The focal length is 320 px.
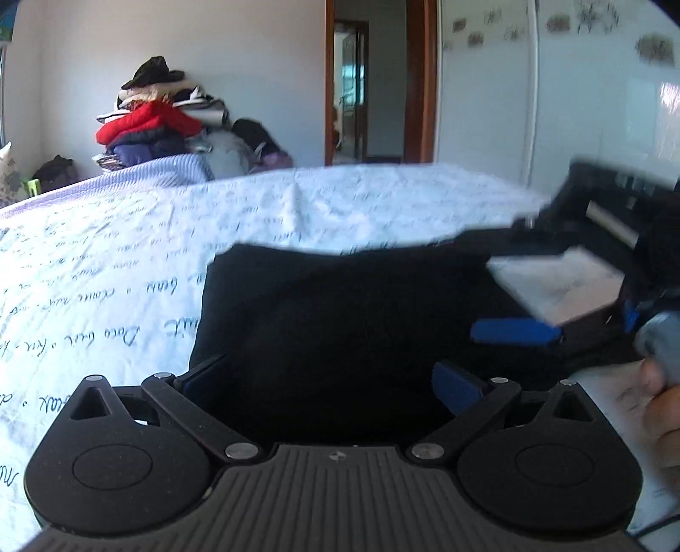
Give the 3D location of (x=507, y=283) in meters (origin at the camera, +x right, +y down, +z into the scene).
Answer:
(0.160, -0.001, 0.269)

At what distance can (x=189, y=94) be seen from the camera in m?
1.638

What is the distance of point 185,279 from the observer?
0.268 m

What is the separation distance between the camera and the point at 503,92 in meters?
0.910

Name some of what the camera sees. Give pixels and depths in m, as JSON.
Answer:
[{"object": "bed", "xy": [106, 238], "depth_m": 0.376}, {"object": "open doorway", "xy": [370, 85], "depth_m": 3.418}]

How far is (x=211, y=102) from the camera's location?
175.5cm

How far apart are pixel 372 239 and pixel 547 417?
0.954 ft

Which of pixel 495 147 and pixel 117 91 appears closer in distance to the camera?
pixel 495 147

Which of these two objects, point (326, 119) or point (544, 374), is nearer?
point (544, 374)

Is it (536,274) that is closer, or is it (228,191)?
(536,274)

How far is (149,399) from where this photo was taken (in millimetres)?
77

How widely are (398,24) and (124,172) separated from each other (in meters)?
3.561

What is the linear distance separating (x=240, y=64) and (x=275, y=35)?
35.5 cm

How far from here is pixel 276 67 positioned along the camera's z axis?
1.967 m

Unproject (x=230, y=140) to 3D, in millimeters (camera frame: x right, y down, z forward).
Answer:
(-709, -953, 1861)

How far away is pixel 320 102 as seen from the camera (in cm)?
220.8

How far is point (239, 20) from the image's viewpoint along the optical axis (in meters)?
1.683

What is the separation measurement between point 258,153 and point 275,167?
0.163 m
